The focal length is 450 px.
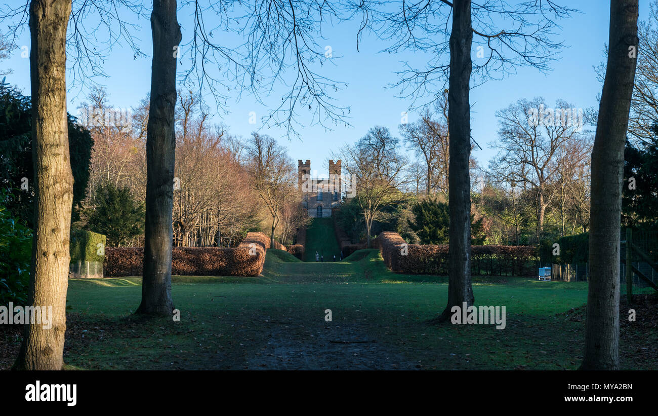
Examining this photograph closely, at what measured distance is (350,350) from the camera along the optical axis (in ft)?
22.6

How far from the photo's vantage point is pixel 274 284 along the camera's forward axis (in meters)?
22.5

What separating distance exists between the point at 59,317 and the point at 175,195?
27781 millimetres

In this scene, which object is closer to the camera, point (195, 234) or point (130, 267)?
point (130, 267)

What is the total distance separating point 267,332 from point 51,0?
612 cm

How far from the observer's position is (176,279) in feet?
76.4

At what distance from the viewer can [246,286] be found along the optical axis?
1955cm

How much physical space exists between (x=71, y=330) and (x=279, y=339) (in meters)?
3.45

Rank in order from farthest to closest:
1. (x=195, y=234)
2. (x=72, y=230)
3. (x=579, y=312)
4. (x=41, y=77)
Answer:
(x=195, y=234), (x=72, y=230), (x=579, y=312), (x=41, y=77)

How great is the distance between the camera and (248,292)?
50.4ft

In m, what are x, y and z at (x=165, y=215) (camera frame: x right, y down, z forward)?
(-3.18, 0.15, 8.70)

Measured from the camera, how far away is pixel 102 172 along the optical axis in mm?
32312

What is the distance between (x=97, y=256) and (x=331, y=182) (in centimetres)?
4808

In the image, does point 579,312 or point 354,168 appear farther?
point 354,168

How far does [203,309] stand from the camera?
10.6 metres

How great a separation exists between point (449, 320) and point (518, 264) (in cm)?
1964

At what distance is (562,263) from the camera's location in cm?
2520

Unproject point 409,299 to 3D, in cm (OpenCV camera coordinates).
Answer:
(239, 273, 1333)

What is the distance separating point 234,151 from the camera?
54.1m

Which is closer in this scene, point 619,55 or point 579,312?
point 619,55

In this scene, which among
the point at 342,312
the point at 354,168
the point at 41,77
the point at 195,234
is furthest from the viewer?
the point at 354,168

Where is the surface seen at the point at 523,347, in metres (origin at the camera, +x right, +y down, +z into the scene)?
(2.99, 2.15, 6.90)

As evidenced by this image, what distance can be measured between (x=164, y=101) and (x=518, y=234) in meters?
34.8
